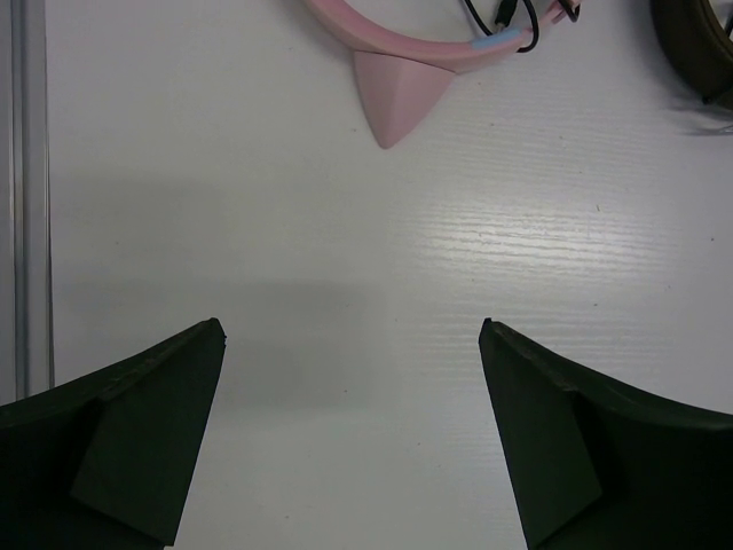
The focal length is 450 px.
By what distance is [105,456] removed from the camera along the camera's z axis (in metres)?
0.08

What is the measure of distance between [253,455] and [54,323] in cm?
13.1

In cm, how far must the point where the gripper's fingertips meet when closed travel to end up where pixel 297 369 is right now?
11.4

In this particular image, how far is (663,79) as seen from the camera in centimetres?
25.2

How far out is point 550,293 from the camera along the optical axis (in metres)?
0.26

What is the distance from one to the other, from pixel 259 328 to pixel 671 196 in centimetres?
24.8

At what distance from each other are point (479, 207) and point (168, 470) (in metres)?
0.20

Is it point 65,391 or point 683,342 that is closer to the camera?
point 65,391

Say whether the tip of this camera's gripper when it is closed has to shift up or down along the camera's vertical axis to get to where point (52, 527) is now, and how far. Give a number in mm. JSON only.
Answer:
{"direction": "down", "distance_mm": 23}

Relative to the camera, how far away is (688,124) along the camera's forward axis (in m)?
0.26

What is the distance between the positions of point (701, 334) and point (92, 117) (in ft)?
1.20

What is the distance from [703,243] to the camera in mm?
262

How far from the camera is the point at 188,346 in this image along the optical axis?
0.400ft

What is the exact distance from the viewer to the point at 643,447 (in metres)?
0.06

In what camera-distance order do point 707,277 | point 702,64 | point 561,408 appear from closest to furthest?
point 561,408, point 702,64, point 707,277

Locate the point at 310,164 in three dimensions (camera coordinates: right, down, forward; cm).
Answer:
(-3.2, -6.0, 24.3)

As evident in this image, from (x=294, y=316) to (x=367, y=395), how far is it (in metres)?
0.06

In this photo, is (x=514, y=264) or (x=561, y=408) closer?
(x=561, y=408)

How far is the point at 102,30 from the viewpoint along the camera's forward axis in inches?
9.05

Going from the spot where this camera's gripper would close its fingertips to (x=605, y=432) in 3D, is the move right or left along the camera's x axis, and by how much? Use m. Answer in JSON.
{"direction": "right", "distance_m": 0.044}

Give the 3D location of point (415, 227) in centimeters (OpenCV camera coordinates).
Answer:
(2.5, -2.7, 25.0)

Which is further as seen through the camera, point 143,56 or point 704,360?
point 704,360

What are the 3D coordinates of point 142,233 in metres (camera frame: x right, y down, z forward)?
(-0.123, -0.023, 0.240)

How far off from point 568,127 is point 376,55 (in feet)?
0.38

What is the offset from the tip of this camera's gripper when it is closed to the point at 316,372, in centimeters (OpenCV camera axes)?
(-2.4, 3.6, 10.4)

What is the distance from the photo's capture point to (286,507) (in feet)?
0.85

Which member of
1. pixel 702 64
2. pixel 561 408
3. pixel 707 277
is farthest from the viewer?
pixel 707 277
